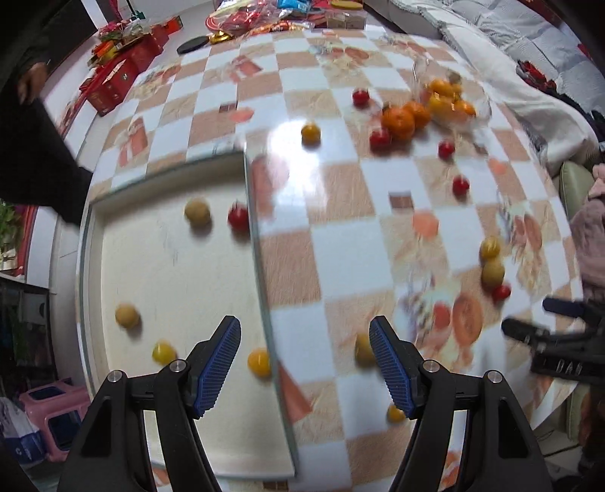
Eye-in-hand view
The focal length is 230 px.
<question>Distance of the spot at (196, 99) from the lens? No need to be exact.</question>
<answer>10 inches.</answer>
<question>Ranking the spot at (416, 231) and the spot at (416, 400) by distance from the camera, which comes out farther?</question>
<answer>The spot at (416, 231), it's more distant.</answer>
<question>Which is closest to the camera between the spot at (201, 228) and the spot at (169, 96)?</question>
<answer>The spot at (201, 228) is in front.</answer>
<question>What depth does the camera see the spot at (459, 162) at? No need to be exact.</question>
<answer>That's 9 inches.</answer>
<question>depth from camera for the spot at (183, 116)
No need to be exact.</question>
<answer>Roughly 10 inches from the viewpoint.</answer>
